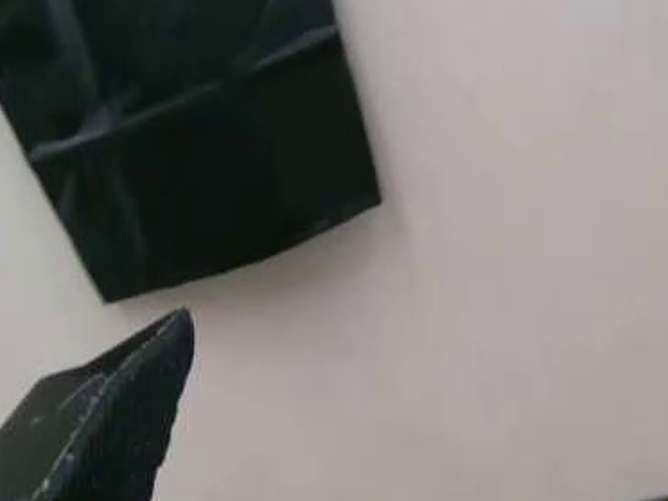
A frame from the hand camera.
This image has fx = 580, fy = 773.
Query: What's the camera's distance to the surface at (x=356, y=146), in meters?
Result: 0.492
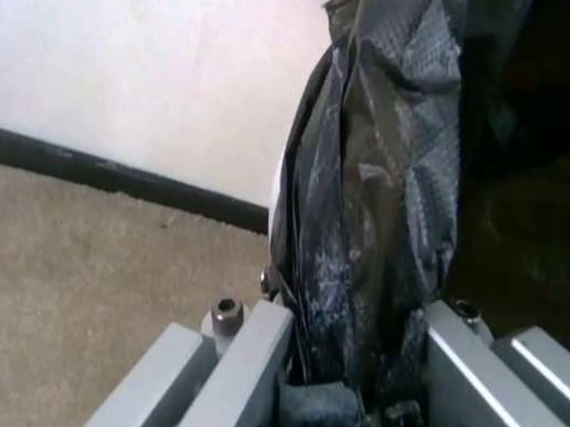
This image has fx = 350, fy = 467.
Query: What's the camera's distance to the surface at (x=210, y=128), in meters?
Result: 0.509
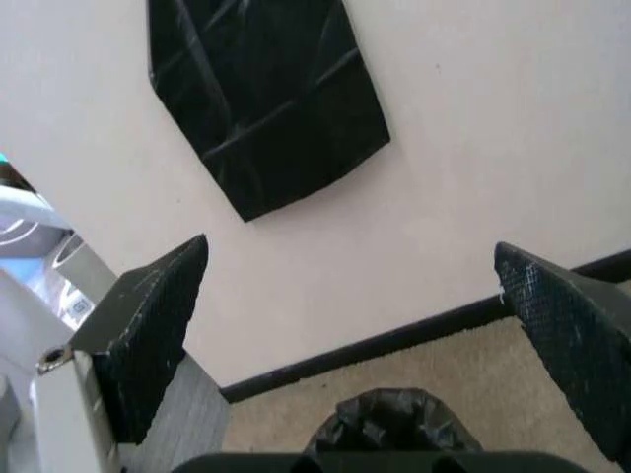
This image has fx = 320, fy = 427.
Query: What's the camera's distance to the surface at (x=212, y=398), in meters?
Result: 1.062
